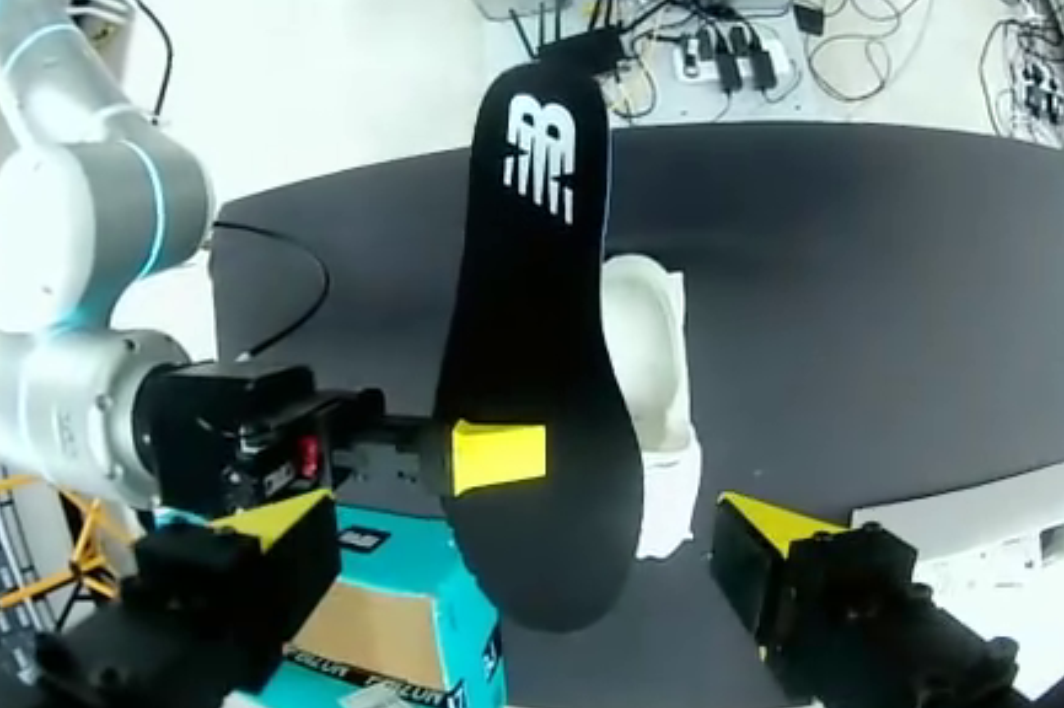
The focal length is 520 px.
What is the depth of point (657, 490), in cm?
40.1
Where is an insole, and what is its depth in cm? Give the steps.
Location: (544, 542)
Endpoints: (443, 358), (604, 342)
Size in pixels = √((604 − 443)² + (358 − 342)²) = 162 px
Actual size ≈ 6.6 cm
Distance from the camera = focal length × actual size ÷ size in pixels = 520 × 6.6 ÷ 162 = 21.2 cm
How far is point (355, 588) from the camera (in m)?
0.596
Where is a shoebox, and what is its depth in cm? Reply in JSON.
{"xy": [391, 669], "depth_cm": 58.6}
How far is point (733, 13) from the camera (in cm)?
100.3
